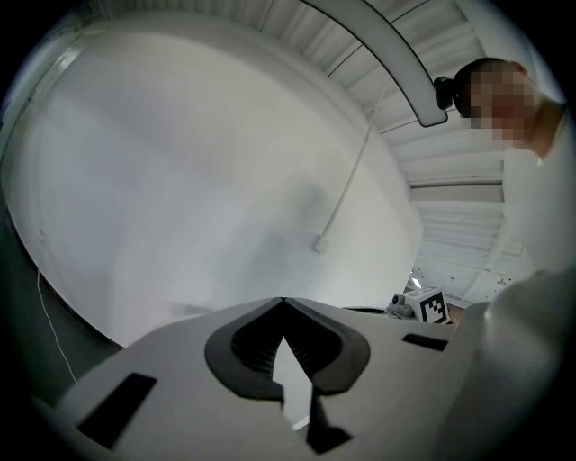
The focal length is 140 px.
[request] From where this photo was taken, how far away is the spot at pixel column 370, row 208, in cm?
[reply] 101.2 cm
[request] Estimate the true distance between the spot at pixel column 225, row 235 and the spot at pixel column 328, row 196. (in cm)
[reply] 63.4 cm
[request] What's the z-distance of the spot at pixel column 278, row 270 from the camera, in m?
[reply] 0.728 m
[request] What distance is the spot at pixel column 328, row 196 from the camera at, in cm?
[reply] 82.1 cm
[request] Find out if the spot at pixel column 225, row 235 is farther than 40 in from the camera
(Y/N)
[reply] N
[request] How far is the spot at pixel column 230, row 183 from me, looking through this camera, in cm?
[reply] 59.3 cm
